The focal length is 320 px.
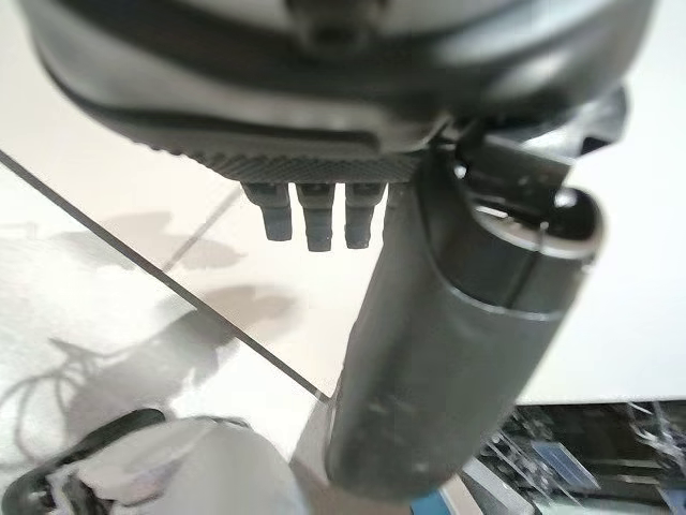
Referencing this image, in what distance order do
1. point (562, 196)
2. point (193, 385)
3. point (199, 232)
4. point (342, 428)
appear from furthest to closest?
point (193, 385)
point (199, 232)
point (342, 428)
point (562, 196)

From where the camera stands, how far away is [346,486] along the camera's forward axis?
0.091 m

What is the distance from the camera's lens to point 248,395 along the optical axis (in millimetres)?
695

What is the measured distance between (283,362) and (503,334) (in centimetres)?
70.3

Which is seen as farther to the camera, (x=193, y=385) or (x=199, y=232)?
(x=193, y=385)

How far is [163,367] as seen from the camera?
0.608 meters

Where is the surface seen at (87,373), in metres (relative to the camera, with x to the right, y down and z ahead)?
(-0.445, 0.169, 0.539)

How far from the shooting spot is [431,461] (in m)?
0.077

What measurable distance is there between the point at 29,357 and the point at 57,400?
0.078 metres

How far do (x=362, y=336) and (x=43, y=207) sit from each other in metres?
0.735

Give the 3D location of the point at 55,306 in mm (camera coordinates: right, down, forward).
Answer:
(-496, 57, 535)

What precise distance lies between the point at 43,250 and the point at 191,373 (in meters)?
0.322

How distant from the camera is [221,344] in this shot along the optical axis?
68.3cm

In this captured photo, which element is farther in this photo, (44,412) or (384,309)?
(44,412)

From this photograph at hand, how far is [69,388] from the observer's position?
522 millimetres

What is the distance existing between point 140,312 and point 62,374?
5.58 inches

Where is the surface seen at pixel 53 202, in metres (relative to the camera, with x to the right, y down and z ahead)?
(-0.526, -0.119, 0.563)

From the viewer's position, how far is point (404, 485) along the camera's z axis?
0.086 m

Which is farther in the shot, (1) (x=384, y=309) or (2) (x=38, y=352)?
(2) (x=38, y=352)

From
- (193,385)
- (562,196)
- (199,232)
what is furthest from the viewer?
(193,385)

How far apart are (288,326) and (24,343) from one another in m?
0.400

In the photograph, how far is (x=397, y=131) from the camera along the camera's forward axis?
57mm

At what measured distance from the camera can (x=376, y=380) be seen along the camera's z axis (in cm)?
6.6
